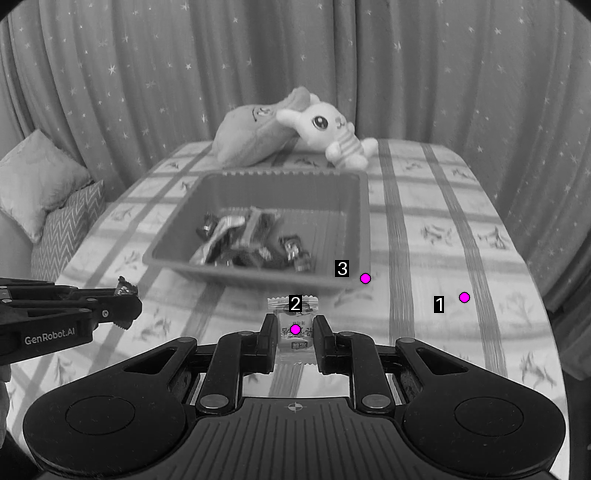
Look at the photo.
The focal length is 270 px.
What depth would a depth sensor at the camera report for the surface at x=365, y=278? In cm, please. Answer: 26.2 cm.
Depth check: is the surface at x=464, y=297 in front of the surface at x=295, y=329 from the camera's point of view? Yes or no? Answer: No.
